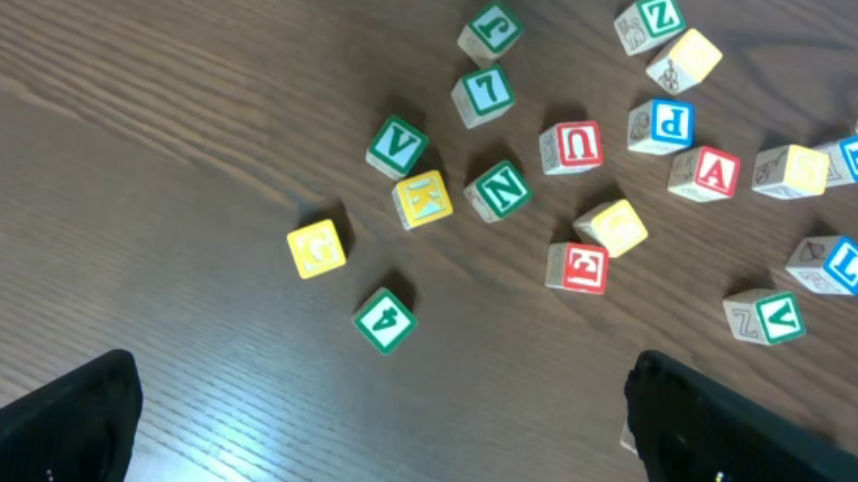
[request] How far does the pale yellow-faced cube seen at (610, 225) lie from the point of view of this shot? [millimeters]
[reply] 335 millimeters
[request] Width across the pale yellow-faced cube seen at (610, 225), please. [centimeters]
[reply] 3.4 centimeters
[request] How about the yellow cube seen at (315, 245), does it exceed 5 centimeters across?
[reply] No
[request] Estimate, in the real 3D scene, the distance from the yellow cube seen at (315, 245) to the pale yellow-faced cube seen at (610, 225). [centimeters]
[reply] 19.4 centimeters
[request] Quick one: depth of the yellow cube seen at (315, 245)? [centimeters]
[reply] 31.8 centimeters
